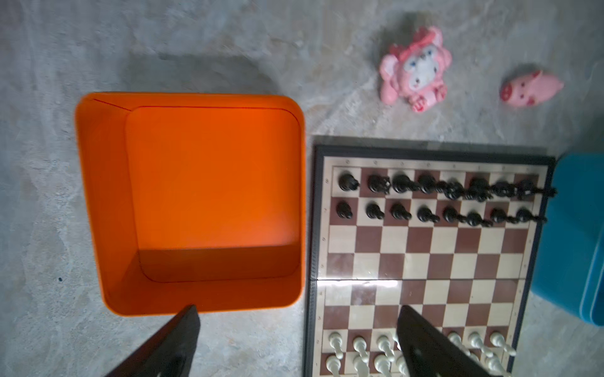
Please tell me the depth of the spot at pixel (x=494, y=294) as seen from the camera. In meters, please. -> 0.269
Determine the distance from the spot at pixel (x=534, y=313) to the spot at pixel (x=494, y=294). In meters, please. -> 0.097
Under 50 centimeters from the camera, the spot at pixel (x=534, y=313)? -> yes
